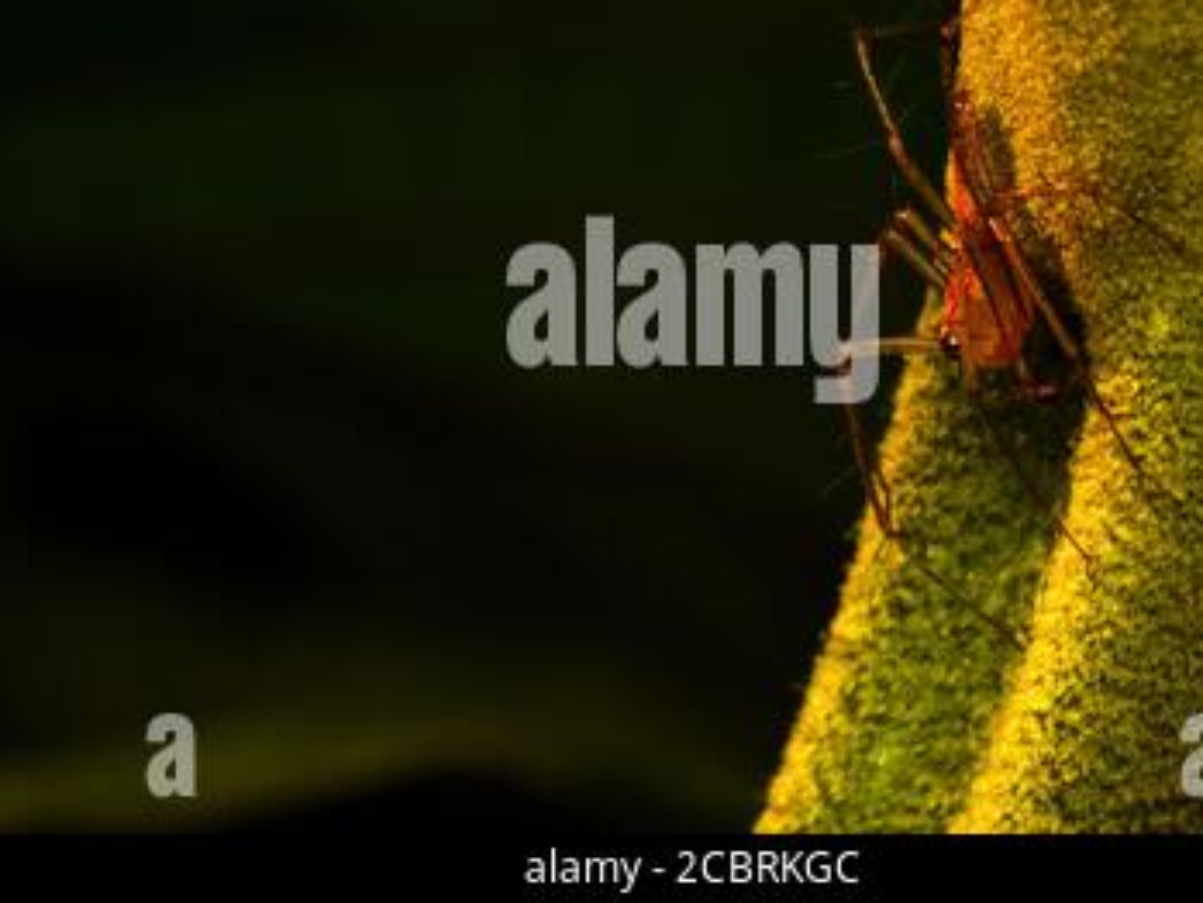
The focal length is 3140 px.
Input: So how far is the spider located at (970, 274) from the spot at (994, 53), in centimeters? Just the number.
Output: 0.6
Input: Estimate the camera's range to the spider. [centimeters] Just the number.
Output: 9.1
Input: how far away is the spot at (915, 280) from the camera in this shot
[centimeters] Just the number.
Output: 9.6
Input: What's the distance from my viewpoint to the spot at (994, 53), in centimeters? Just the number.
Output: 9.1
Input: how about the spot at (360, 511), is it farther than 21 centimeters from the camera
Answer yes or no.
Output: no
